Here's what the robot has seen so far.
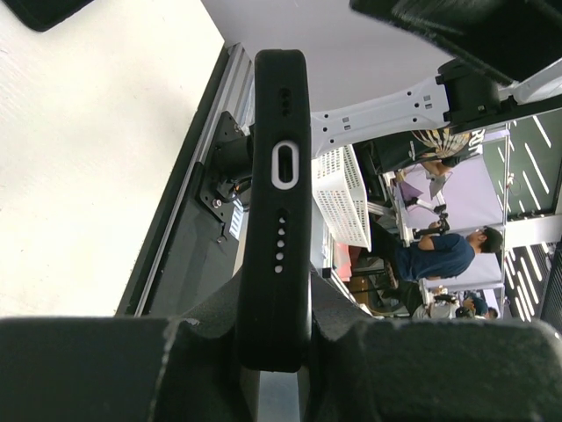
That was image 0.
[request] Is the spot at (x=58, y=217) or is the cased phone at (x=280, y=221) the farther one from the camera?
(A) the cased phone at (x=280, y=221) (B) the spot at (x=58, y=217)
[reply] (B) the spot at (x=58, y=217)
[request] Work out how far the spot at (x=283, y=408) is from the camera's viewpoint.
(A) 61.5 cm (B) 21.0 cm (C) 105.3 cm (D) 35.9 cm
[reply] (A) 61.5 cm
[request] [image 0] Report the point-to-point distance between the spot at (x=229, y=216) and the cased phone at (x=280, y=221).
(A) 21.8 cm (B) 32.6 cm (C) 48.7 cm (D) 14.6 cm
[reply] (C) 48.7 cm
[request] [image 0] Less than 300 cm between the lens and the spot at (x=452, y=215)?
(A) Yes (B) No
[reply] (B) No
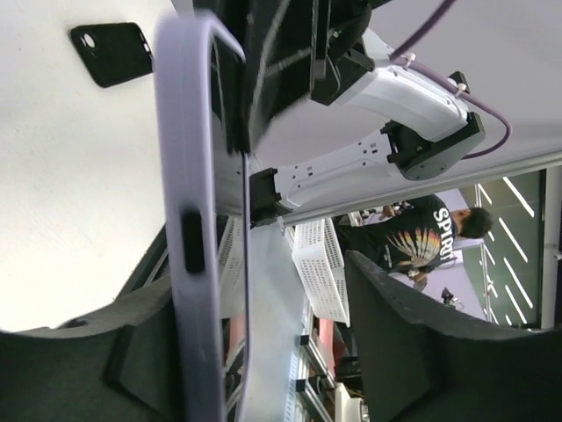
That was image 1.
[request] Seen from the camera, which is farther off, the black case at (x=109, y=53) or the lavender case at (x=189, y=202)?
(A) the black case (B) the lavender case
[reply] (A) the black case
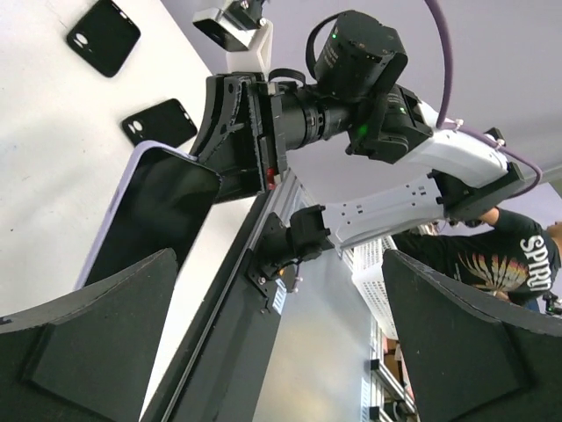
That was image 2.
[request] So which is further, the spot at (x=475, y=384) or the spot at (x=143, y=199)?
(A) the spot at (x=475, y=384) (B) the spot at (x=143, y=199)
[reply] (B) the spot at (x=143, y=199)
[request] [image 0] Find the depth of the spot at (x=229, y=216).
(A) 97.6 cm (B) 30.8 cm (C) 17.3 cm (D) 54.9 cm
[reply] (D) 54.9 cm
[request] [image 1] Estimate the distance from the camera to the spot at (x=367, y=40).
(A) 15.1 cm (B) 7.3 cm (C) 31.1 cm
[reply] (C) 31.1 cm
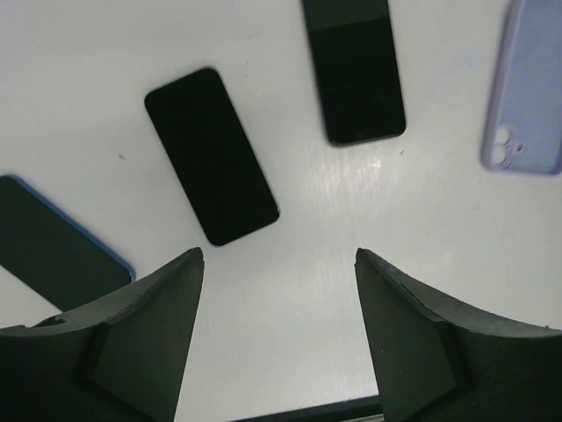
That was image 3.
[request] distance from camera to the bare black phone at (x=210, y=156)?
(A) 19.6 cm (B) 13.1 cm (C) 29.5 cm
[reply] (C) 29.5 cm
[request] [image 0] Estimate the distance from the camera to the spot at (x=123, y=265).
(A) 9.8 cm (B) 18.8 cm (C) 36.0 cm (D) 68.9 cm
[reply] (C) 36.0 cm
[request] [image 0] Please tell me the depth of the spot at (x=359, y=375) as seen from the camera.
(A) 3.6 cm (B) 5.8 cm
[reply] (A) 3.6 cm
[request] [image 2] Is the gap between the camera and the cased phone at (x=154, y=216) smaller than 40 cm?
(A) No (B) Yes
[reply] (B) Yes
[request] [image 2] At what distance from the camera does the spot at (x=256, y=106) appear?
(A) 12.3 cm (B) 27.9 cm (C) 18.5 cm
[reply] (B) 27.9 cm
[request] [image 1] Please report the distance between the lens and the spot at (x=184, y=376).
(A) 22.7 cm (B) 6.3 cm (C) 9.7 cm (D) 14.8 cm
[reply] (C) 9.7 cm
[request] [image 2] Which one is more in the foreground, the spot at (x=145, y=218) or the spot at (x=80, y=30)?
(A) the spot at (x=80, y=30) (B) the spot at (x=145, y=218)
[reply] (B) the spot at (x=145, y=218)
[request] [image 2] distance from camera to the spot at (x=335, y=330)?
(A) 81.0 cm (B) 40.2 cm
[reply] (A) 81.0 cm
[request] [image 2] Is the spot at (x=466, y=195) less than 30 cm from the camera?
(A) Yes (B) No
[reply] (B) No
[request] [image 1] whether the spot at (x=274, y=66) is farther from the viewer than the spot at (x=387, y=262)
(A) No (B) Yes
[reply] (A) No
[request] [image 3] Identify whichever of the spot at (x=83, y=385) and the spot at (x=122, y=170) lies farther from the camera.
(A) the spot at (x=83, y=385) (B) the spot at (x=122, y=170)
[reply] (B) the spot at (x=122, y=170)
